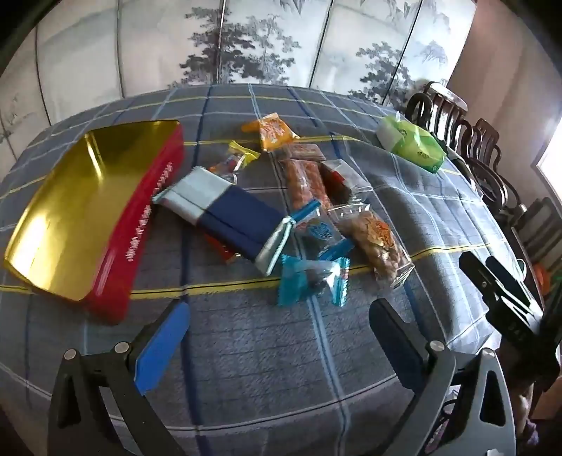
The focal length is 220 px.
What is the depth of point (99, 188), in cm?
20.4
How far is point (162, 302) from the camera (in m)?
0.149
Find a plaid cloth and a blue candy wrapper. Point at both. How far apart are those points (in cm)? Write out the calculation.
Plaid cloth: at (260, 377), depth: about 12.9 cm
Blue candy wrapper: at (303, 277), depth: about 16.5 cm
Difference in the image plane: about 7.4 cm
Depth difference = 16.5 - 12.9 = 3.6 cm
Straight-line distance = sqrt(difference in the image plane^2 + depth difference^2) = sqrt(7.4^2 + 3.6^2) = 8.2 cm
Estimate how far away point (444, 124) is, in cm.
107.0
